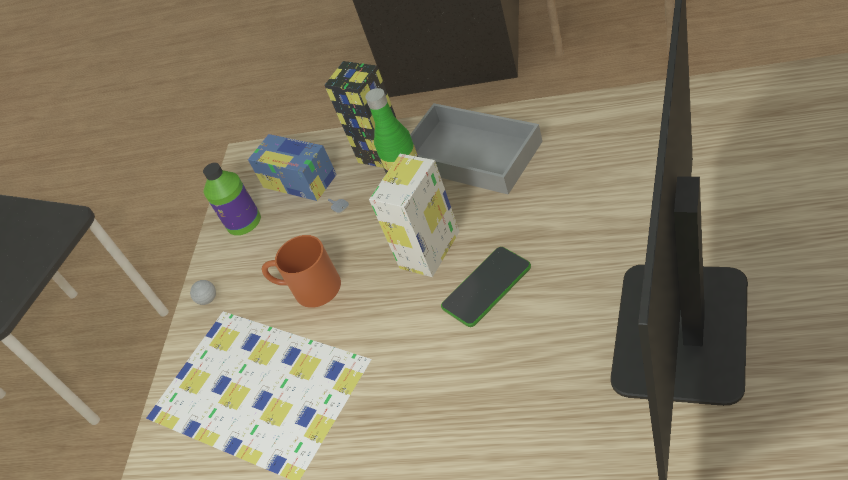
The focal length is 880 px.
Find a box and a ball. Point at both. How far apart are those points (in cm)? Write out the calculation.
Box: pixel (415, 214), depth ≈ 129.3 cm
Ball: pixel (203, 292), depth ≈ 144.1 cm
Gap in the image plane ≈ 37.1 cm
Depth gap = 144.1 - 129.3 = 14.8 cm
Total distance = √(gap in the image plane² + depth gap²) = √(37.1² + 14.8²) = 39.9 cm
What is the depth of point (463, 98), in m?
2.991
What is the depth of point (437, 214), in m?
1.352
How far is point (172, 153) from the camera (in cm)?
321.3
